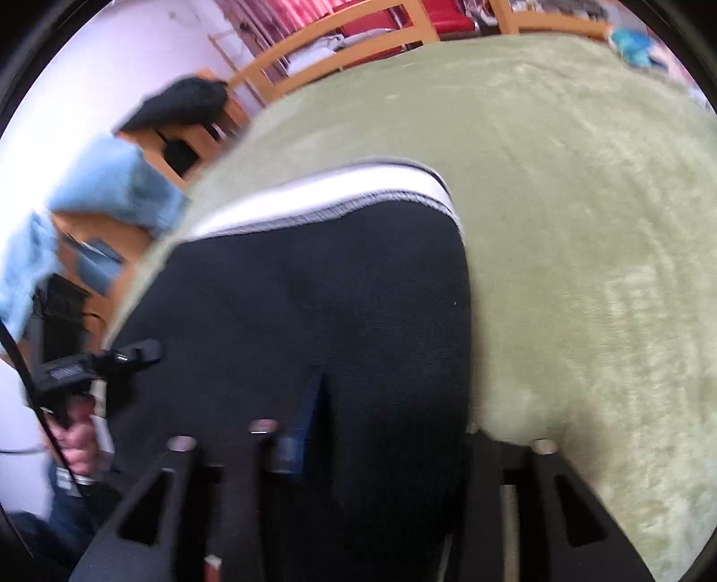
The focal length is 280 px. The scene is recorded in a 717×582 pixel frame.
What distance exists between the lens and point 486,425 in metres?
0.131

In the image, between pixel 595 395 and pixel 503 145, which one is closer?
pixel 595 395

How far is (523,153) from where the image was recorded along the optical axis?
0.717ft

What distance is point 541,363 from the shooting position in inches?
5.22

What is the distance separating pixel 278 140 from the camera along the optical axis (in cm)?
58.1

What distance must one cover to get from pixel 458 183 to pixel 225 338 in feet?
0.771

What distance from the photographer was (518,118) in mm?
250

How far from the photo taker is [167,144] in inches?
27.61

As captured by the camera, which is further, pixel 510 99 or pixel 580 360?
pixel 510 99

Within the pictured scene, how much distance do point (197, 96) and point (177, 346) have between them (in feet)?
2.973

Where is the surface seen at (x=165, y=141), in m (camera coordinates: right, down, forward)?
(-0.730, -0.608, 0.691)

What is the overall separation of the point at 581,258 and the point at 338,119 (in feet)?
1.703

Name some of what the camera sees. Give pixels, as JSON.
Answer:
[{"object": "pale band", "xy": [336, 197]}, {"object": "pants", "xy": [314, 291]}]

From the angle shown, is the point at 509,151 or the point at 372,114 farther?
the point at 372,114

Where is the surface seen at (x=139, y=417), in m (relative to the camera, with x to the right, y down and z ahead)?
(-0.193, 0.095, 0.166)

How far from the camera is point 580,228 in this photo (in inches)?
6.15

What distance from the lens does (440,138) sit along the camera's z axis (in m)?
0.287

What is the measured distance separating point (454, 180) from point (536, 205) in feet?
0.280
